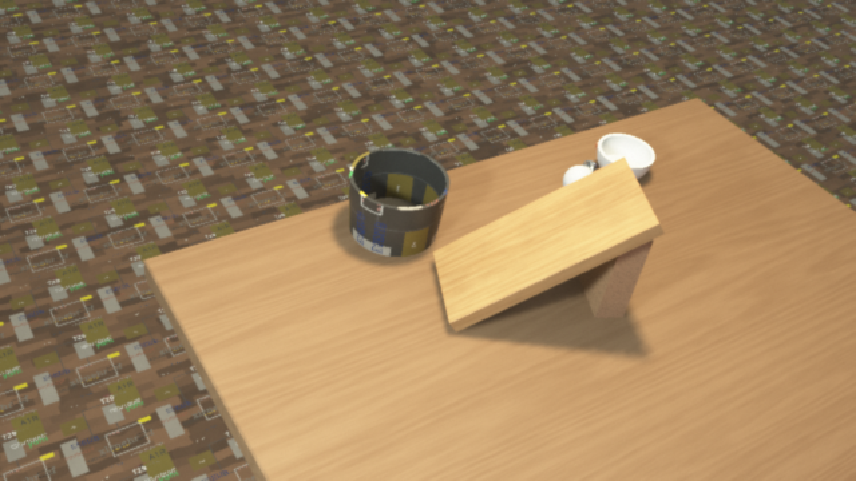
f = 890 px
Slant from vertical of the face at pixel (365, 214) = 4 deg
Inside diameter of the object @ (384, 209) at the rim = 10.0 centimeters
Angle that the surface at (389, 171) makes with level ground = 87 deg
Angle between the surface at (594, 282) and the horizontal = 90 deg
